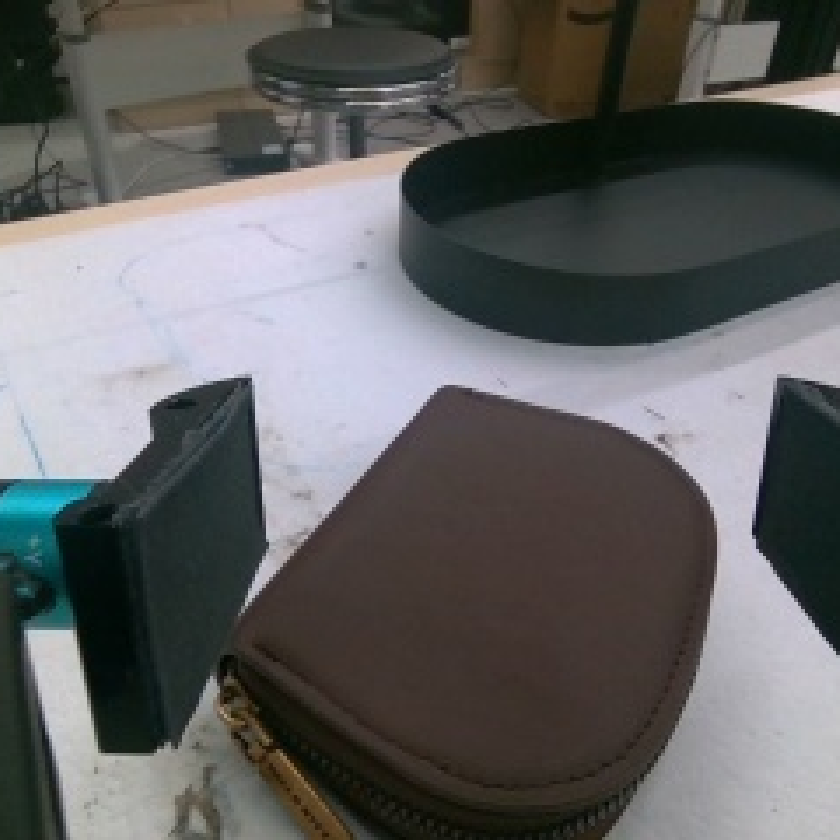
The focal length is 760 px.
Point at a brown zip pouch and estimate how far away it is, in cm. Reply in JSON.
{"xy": [463, 659], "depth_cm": 14.5}
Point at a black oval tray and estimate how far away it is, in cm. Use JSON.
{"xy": [617, 232], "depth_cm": 36.9}
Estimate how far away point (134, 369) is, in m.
0.267
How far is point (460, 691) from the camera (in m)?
0.140
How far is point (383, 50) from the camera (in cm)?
113.4
